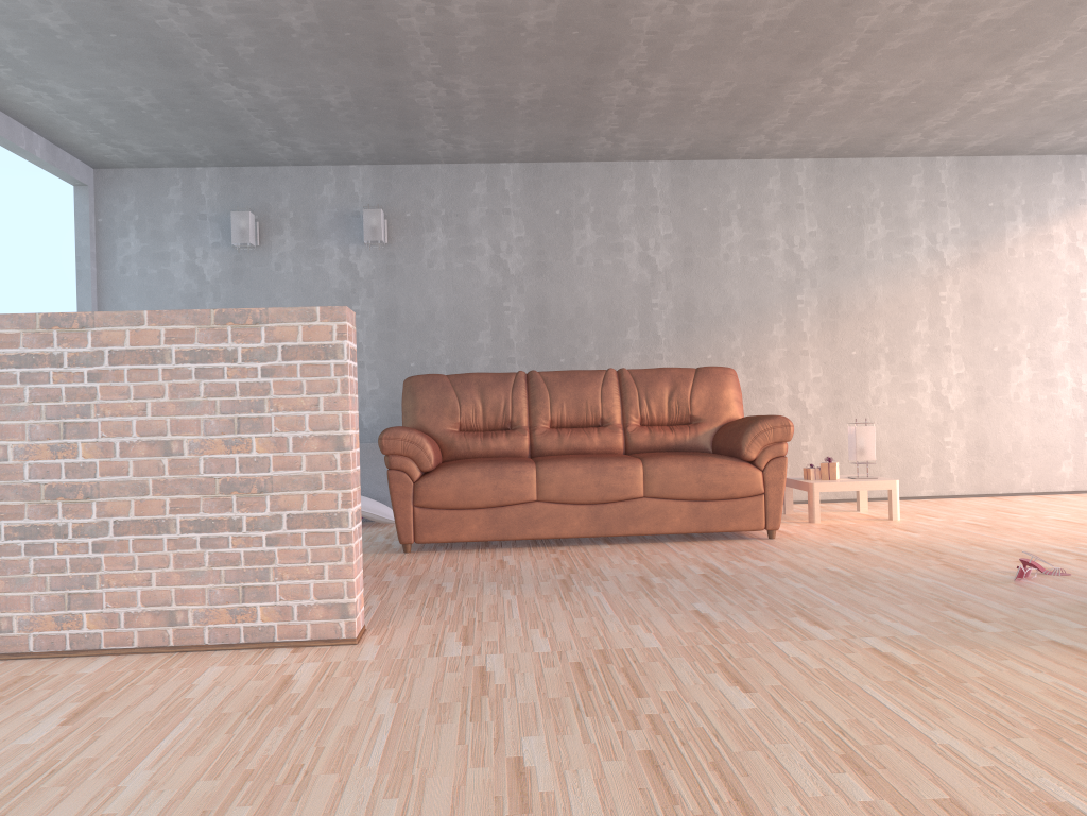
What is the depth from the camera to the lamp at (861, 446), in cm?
585.6
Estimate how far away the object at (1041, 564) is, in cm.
378.4
